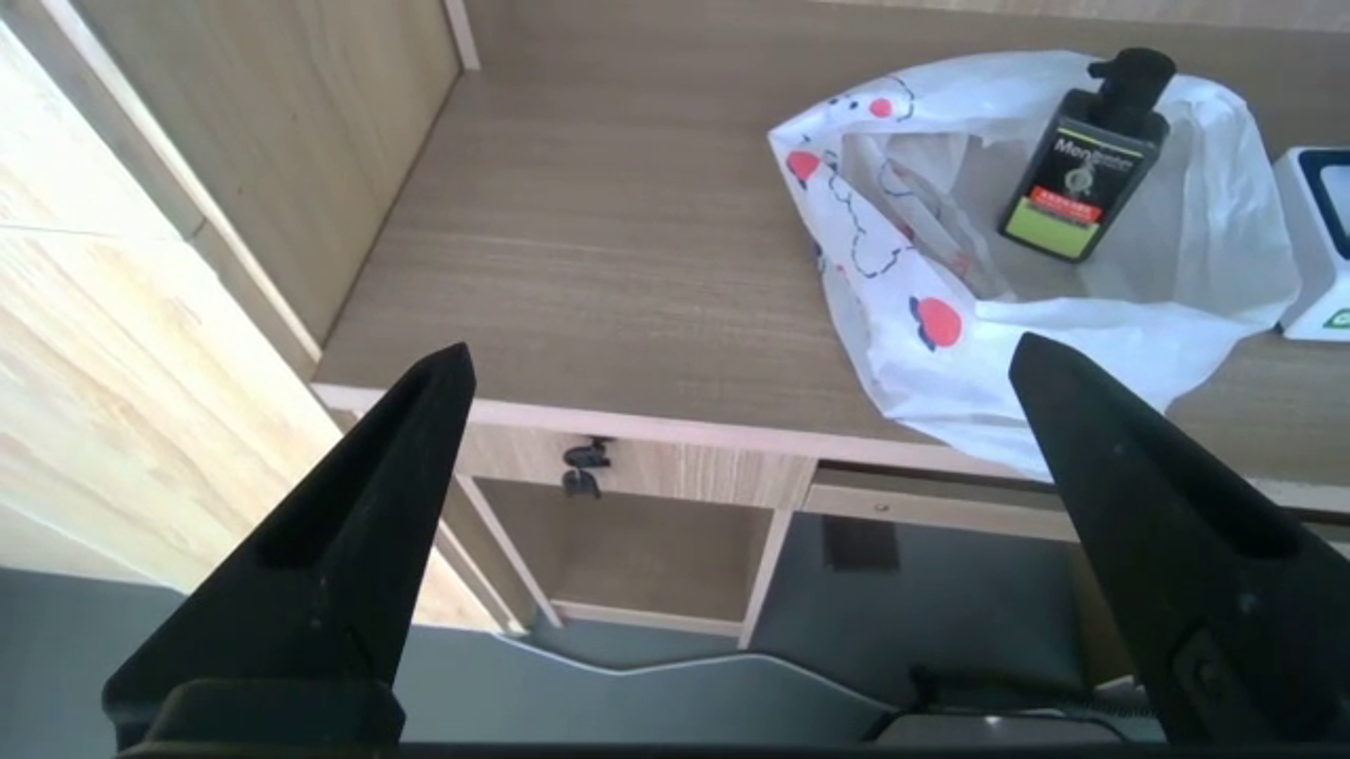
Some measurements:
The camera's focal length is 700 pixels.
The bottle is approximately 2.5 inches in width.
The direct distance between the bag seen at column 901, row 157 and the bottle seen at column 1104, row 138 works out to 5.8 inches.
